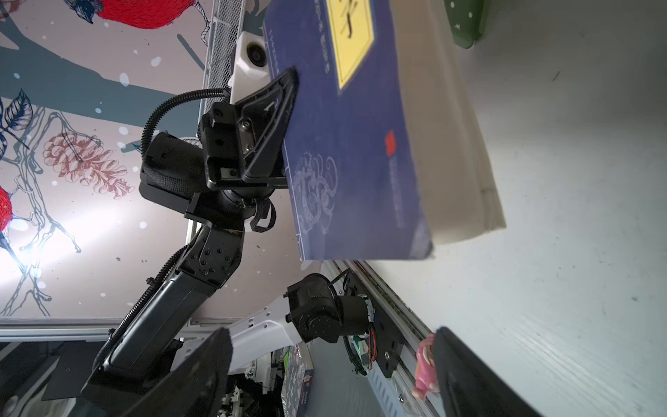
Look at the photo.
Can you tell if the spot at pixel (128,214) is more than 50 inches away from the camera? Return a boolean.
False

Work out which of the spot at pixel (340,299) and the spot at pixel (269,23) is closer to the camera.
The spot at pixel (269,23).

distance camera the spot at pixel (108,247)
22.4 inches.

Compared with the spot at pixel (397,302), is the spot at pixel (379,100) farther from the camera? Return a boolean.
False

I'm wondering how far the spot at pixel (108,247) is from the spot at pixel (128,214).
3.5 inches.

